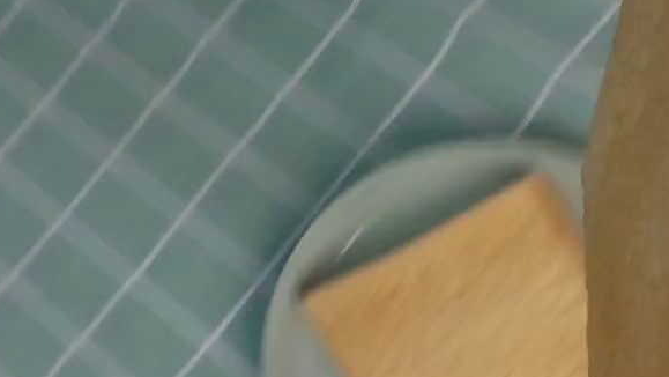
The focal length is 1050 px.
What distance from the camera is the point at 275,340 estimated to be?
0.435 m

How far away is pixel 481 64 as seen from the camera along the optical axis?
457mm

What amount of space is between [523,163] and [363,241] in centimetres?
7.4

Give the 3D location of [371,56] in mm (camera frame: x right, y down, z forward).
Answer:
(17, -60, 477)

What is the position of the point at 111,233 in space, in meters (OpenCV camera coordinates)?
(-0.105, 0.021, 0.495)

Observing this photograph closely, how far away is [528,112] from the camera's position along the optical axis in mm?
443

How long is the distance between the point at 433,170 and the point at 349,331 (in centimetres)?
7.5

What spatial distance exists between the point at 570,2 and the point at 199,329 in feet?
0.706

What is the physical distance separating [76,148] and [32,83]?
0.047 meters

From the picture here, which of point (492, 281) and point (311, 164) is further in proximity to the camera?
point (311, 164)

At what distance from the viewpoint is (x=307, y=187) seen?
1.531ft

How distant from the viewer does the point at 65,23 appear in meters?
0.539

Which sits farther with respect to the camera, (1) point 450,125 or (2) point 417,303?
(1) point 450,125

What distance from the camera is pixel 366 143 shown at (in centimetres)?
46.4

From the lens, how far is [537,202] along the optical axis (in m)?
0.408

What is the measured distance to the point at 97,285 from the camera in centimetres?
49.0

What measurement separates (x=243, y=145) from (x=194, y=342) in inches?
3.66

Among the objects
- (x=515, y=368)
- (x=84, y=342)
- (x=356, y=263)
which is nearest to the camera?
(x=515, y=368)

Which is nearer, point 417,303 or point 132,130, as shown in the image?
point 417,303

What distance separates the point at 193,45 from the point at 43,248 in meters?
0.121

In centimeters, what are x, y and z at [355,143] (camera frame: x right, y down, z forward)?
(0.9, -2.0, 46.6)

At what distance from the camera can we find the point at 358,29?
1.584ft

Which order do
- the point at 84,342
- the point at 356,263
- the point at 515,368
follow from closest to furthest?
the point at 515,368, the point at 356,263, the point at 84,342
